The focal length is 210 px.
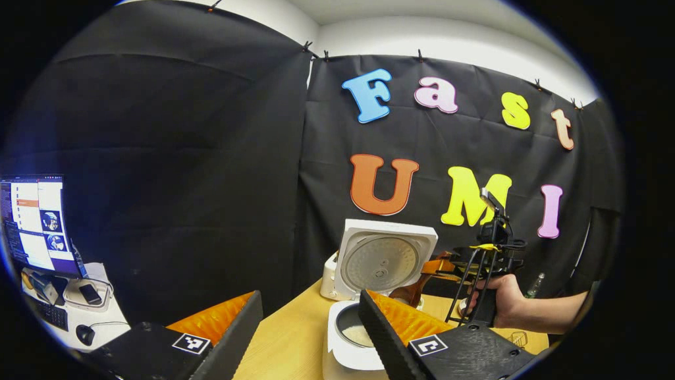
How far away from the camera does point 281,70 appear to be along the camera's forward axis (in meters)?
0.85

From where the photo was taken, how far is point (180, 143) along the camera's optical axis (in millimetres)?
538

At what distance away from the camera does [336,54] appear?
103.1cm

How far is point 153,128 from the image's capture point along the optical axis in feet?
1.45

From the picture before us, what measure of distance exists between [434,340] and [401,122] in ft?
3.33

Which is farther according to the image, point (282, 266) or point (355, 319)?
point (282, 266)

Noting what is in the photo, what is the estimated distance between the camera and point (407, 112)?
3.028ft

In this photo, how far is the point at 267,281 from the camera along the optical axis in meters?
0.89

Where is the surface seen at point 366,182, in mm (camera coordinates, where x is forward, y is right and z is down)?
(966, 135, -39)

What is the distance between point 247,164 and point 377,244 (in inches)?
23.95

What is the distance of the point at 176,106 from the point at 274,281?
3.213 feet

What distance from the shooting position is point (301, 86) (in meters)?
0.98

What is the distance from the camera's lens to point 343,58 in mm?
1017

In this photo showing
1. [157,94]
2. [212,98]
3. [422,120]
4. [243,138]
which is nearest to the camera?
[157,94]

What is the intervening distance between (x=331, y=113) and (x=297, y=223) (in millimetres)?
664

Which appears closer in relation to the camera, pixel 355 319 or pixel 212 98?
pixel 355 319

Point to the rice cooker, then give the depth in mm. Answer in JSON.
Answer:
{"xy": [356, 357], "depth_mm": 253}

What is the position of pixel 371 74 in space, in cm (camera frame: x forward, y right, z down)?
(96.5, 19.8, -70.9)
